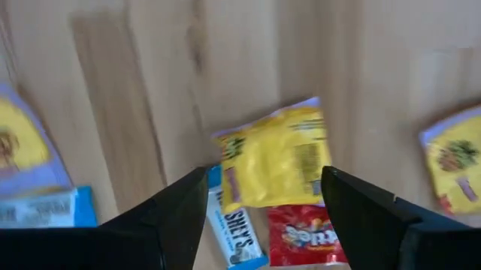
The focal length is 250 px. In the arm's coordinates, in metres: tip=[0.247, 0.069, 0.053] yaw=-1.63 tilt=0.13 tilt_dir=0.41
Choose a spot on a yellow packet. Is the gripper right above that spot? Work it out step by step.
Yellow packet: pixel (276, 156)
Spot straight below the gripper: (267, 149)
Gap right in the picture ≈ 0.005 m
Gap up in the picture ≈ -0.004 m
Picture right, in the arm's axes = (cos(yaw), sin(yaw)) = (cos(-1.63), sin(-1.63)) = (-0.059, -0.998)
Picture up, in the arm's axes = (-sin(yaw), cos(yaw)) = (0.998, -0.059)
Move = gap right × picture right + gap up × picture up = 0.005 × (-0.059, -0.998) + (-0.004) × (0.998, -0.059) = (-0.004, -0.005) m
Goal = tip + move = (0.247, 0.069) + (-0.004, -0.005) = (0.243, 0.064) m
Length of the move = √((-0.004)² + (-0.005)²) = 0.006 m
Lined up (within 0.02 m)? 0.006 < 0.02, so yes
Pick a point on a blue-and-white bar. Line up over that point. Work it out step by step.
Blue-and-white bar: pixel (234, 229)
Spot straight below the gripper: (267, 149)
Gap right in the picture ≈ -0.023 m
Gap up in the picture ≈ -0.068 m
Picture right, in the arm's axes = (cos(yaw), sin(yaw)) = (cos(-1.63), sin(-1.63)) = (-0.059, -0.998)
Picture up, in the arm's axes = (-sin(yaw), cos(yaw)) = (0.998, -0.059)
Move = gap right × picture right + gap up × picture up = -0.023 × (-0.059, -0.998) + (-0.068) × (0.998, -0.059) = (-0.067, 0.027) m
Goal = tip + move = (0.247, 0.069) + (-0.067, 0.027) = (0.180, 0.096) m
Length of the move = √((-0.067)² + 0.027²) = 0.072 m
Lined up already (within 0.02 m)? 0.072 ≥ 0.02, so no
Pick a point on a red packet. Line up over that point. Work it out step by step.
Red packet: pixel (307, 234)
Spot straight below the gripper: (267, 149)
Gap right in the picture ≈ 0.030 m
Gap up in the picture ≈ -0.068 m
Picture right, in the arm's axes = (cos(yaw), sin(yaw)) = (cos(-1.63), sin(-1.63)) = (-0.059, -0.998)
Picture up, in the arm's axes = (-sin(yaw), cos(yaw)) = (0.998, -0.059)
Move = gap right × picture right + gap up × picture up = 0.030 × (-0.059, -0.998) + (-0.068) × (0.998, -0.059) = (-0.070, -0.026) m
Goal = tip + move = (0.247, 0.069) + (-0.070, -0.026) = (0.177, 0.043) m
Length of the move = √((-0.070)² + (-0.026)²) = 0.075 m
Lined up already (within 0.02 m)? 0.075 ≥ 0.02, so no
